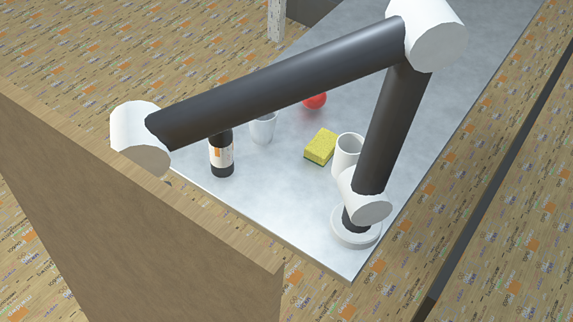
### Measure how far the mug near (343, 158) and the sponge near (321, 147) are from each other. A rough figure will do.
Roughly 11 cm

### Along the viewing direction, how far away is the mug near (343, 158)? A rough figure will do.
Roughly 126 cm

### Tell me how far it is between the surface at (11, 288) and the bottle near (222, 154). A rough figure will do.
Roughly 119 cm

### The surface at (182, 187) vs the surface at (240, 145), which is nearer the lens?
The surface at (240, 145)

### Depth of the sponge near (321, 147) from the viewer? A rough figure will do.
Roughly 135 cm

